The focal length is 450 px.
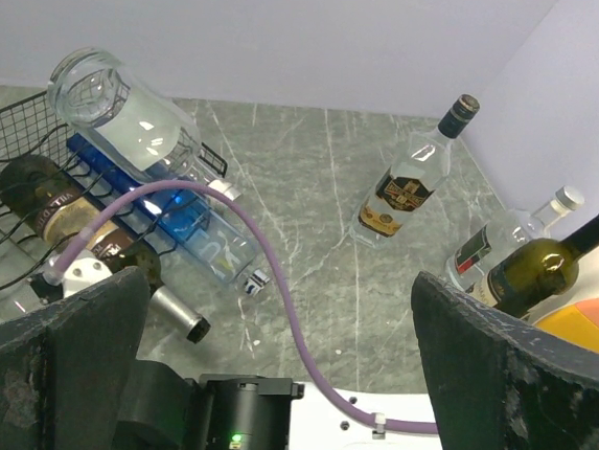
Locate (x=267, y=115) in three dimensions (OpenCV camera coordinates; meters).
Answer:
(-0.059, -0.201, 0.830)

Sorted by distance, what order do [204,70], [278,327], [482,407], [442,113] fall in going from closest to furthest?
[482,407] → [278,327] → [204,70] → [442,113]

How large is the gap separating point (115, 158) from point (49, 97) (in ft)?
0.314

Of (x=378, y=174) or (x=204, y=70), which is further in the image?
(x=378, y=174)

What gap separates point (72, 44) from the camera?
0.652 meters

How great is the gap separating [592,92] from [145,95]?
773 millimetres

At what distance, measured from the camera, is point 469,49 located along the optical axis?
89.6 centimetres

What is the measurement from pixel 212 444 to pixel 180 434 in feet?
0.105

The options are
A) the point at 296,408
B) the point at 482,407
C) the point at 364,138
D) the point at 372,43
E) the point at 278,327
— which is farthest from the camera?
the point at 364,138

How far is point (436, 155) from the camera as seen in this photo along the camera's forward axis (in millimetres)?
584

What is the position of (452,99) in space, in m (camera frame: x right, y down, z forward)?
(0.340, -0.278, 1.002)

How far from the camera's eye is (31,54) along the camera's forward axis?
25.48 inches

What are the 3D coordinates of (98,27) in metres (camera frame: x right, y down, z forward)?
(-0.290, -0.285, 0.645)

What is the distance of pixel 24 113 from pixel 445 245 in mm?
703

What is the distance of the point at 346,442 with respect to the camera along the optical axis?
0.935 ft

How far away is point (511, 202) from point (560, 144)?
15.5 cm

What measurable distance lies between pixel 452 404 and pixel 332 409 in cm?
20.2

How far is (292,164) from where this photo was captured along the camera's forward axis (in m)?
0.780

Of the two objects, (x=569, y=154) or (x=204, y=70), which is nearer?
(x=204, y=70)

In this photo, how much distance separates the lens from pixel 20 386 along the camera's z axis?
0.079 m

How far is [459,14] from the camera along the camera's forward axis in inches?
32.05

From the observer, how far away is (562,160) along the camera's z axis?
2.837 feet

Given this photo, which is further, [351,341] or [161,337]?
[351,341]
